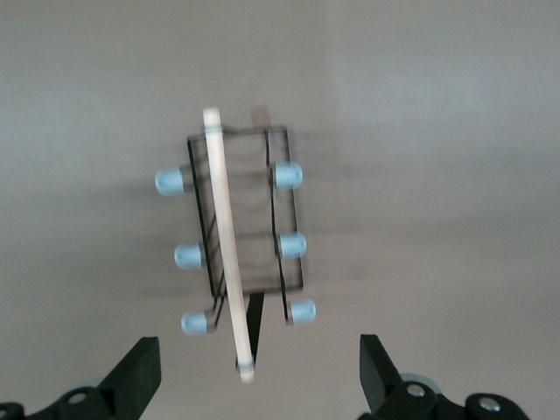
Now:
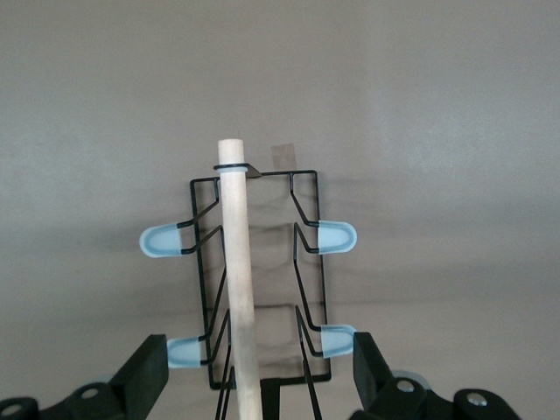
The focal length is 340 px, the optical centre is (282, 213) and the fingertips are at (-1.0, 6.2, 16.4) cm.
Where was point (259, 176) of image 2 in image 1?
[240, 132]
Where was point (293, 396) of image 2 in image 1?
[275, 303]
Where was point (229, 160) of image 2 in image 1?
[211, 126]
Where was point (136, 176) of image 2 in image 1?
[143, 135]
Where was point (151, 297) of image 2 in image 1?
[163, 228]
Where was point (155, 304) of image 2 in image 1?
[165, 234]
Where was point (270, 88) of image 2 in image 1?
[247, 59]
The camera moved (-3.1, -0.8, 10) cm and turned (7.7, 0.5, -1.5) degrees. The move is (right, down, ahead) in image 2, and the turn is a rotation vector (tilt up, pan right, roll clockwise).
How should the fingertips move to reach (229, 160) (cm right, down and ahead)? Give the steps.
Match in image 1: (211, 126)
Lens distortion: small
Without the rotation = (211, 126) rotated by (-7.7, -0.5, 1.5) degrees = (211, 171)
Shift in x = 211 − 229 = -18 px
Pixels from centre = 211 − 282 = -71 px
Depth = (focal length × move right − pixels from centre × move ahead) ÷ shift = (340 × (-3.1) − (-71) × 10) ÷ (-18) = (-1054 − (-710)) ÷ (-18) = -344 ÷ (-18) = 19.1 cm
Right of the camera = (x − centre x) × depth ÷ focal length = (229 − 282) × 19.1 ÷ 340 = -3.0 cm
Down from the camera = (y − centre y) × depth ÷ focal length = (160 − 213) × 19.1 ÷ 340 = -3.0 cm
From the fingertips = (right, down, depth) − fingertips = (-3.0, -3.0, 19.1) − (-1.0, 6.2, 16.4) = (-2.0, -9.2, 2.7) cm
If I closed now, would that point be between the fingertips? no
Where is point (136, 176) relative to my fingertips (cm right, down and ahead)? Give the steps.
Match in image 1: (143, 135)
Lens distortion: small
Without the rotation = (143, 135) rotated by (-7.7, -0.5, 1.5) degrees = (144, 178)
Shift in x = 144 − 136 = 8 px, too small to triangulate
Depth ≈ 35.4 cm
Right of the camera ≈ -15.4 cm
Down from the camera ≈ -3.9 cm
From the fingertips = (right, down, depth) − fingertips = (-15.4, -3.9, 35.4) − (-1.0, 6.2, 16.4) = (-14.4, -10.1, 19.0) cm
If I closed now, would that point be between the fingertips? no
